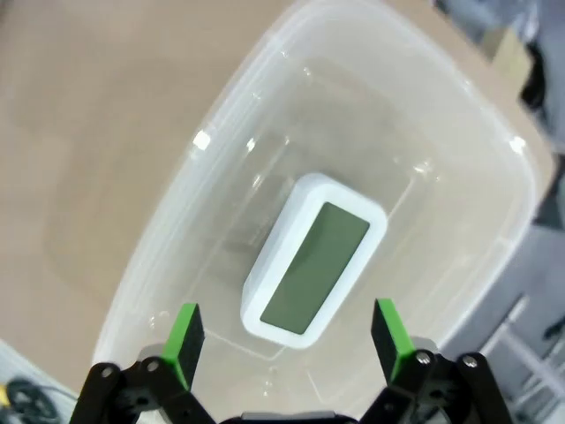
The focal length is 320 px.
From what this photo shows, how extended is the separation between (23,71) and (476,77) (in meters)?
0.431

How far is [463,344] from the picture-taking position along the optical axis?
1.441 m

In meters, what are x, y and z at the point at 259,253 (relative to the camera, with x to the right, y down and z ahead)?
(-0.020, 0.030, 0.273)

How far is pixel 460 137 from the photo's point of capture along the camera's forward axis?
0.637ft

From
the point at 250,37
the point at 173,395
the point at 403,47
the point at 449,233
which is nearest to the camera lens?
the point at 173,395

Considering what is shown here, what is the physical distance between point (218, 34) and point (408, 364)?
24.9cm

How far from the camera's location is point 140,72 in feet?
0.735

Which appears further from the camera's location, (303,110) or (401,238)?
(401,238)

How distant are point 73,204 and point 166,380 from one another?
23.4cm

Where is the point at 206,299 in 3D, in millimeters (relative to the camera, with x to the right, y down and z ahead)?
(-72, 76, 290)

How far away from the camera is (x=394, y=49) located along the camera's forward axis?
152mm

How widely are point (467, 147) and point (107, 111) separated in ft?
0.923

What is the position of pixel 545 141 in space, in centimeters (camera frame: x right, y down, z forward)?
(30.5, -8.9, 27.6)

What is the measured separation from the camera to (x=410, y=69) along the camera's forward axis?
162 mm

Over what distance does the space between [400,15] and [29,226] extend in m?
0.401

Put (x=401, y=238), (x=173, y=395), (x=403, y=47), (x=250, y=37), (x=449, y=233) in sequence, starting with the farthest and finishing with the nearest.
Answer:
(x=401, y=238)
(x=449, y=233)
(x=250, y=37)
(x=403, y=47)
(x=173, y=395)

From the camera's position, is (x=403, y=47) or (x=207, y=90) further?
(x=207, y=90)

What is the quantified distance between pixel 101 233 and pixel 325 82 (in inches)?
9.25

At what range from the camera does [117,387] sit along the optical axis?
82 millimetres

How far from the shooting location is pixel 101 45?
21.2 cm

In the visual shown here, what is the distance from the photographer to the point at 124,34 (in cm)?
21.2

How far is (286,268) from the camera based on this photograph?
0.765 ft

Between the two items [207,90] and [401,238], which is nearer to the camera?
[207,90]
